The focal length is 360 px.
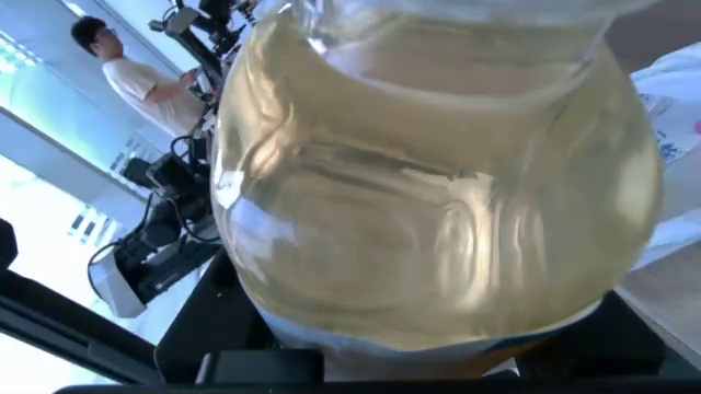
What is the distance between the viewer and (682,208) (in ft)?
1.387

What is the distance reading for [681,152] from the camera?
464 millimetres

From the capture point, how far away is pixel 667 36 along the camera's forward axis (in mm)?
590

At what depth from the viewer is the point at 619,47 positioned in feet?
2.106

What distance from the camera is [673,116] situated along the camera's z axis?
0.470m

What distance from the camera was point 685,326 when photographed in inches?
14.46

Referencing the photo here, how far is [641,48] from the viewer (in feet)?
1.999

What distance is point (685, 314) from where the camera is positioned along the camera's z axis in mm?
373

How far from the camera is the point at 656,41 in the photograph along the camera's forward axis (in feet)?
1.963
